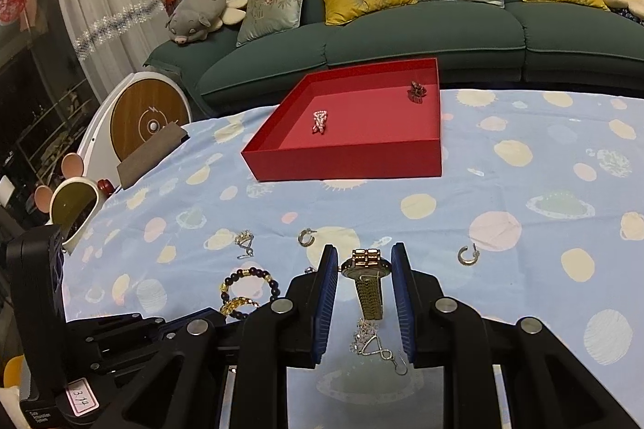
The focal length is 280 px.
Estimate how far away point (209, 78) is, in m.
1.137
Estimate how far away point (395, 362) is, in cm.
16.6
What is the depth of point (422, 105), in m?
0.410
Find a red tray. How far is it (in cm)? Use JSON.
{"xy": [379, 102], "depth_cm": 44.3}
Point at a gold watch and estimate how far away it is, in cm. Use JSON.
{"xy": [366, 266], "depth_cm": 12.1}
